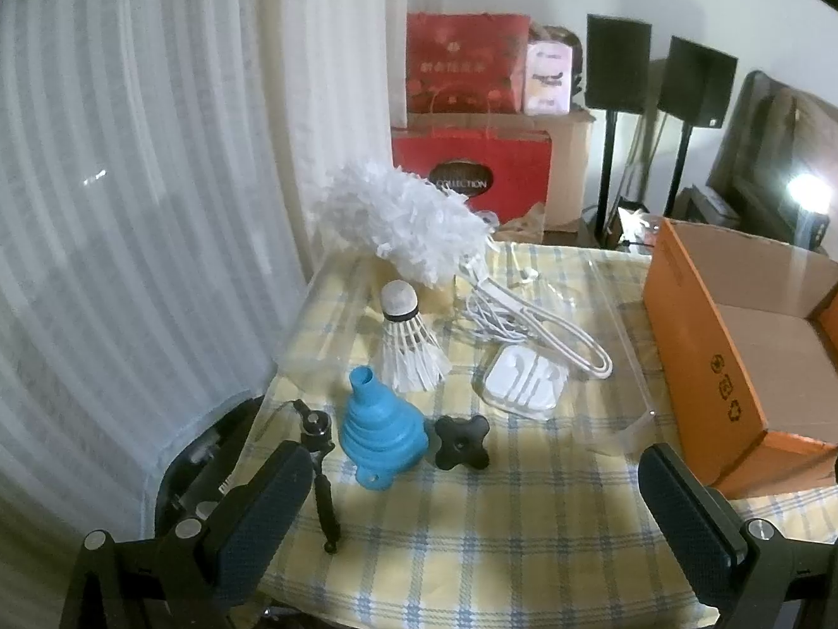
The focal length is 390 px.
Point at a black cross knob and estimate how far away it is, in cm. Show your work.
Location: (462, 442)
Edges: (460, 418), (463, 465)
Size in the image = sqrt((463 - 460)^2 + (465 - 418)^2) = 47 px
True size: about 3.1 cm
Distance from the camera = focal length * true size / size in the image = 390 * 3.1 / 47 = 25.7 cm
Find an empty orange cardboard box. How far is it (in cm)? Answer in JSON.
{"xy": [686, 319], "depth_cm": 27.2}
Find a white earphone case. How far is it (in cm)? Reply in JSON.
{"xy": [528, 382], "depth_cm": 29.3}
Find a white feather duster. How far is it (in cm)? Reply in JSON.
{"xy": [402, 218], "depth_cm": 29.2}
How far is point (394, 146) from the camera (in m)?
0.631
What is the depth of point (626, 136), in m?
0.992
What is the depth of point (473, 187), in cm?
68.2
